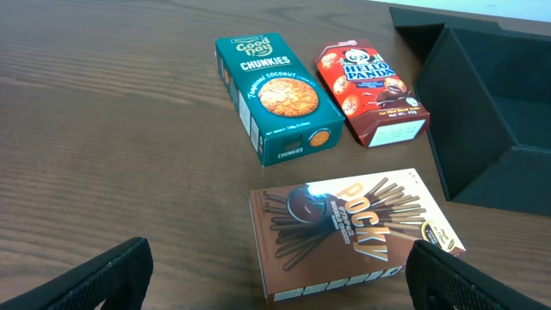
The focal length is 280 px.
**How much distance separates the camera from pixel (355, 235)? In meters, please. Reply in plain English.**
Maybe 0.203 m.

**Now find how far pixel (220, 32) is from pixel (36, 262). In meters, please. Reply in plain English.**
Estimated: 0.347 m.

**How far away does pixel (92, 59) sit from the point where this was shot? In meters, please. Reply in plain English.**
Somewhere near 0.346 m.

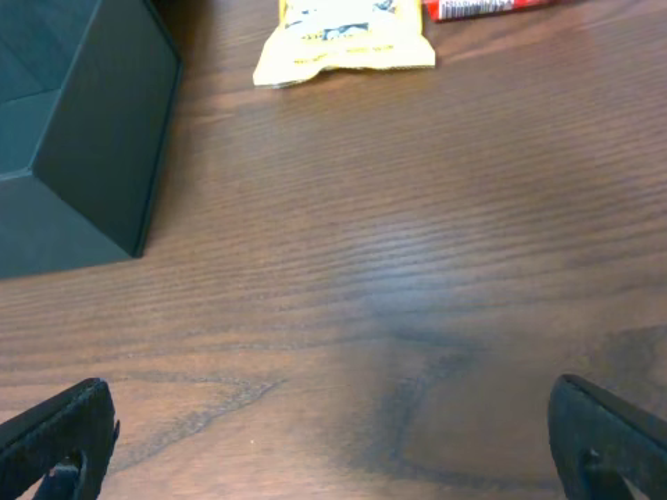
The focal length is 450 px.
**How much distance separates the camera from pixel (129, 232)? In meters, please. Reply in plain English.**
Maybe 0.248 m.

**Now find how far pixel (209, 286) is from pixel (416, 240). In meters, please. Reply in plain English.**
Estimated: 0.107 m.

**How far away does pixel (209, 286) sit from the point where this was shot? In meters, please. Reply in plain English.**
Somewhere near 0.232 m.

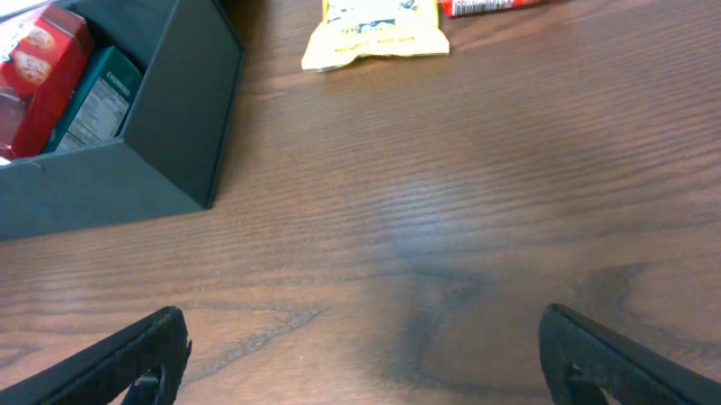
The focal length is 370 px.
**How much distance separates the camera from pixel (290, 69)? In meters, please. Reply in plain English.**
Maybe 0.313 m.

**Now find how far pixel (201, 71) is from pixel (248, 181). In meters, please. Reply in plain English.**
Estimated: 0.091 m.

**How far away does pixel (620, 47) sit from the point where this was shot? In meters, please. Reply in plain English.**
Somewhere near 0.238 m.

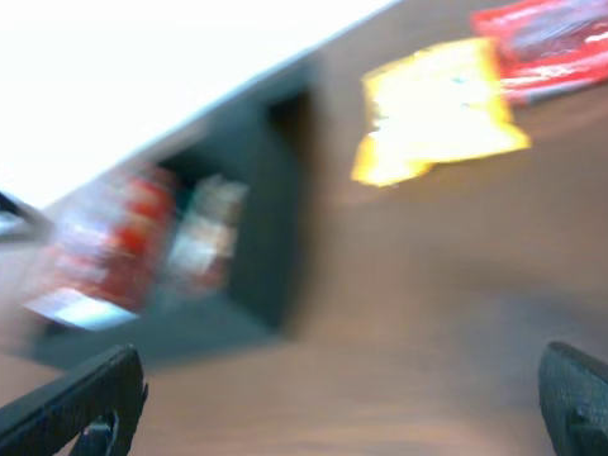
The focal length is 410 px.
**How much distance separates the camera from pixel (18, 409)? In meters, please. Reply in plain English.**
Maybe 0.068 m.

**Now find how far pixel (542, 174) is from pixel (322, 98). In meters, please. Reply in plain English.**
Estimated: 0.282 m.

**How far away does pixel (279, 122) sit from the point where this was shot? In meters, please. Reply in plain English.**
Somewhere near 0.497 m.

